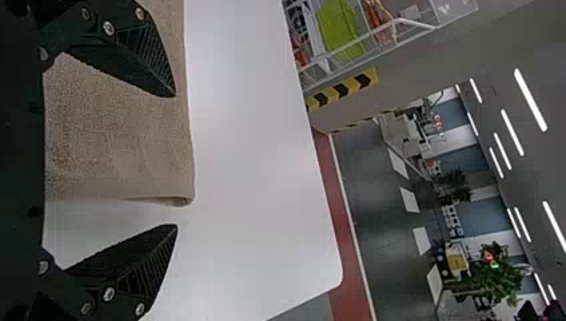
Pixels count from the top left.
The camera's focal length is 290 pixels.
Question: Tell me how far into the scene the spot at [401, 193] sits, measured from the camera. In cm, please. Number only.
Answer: 608

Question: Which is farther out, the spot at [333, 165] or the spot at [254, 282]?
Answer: spot at [333, 165]

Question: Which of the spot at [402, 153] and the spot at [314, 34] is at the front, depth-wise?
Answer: spot at [314, 34]

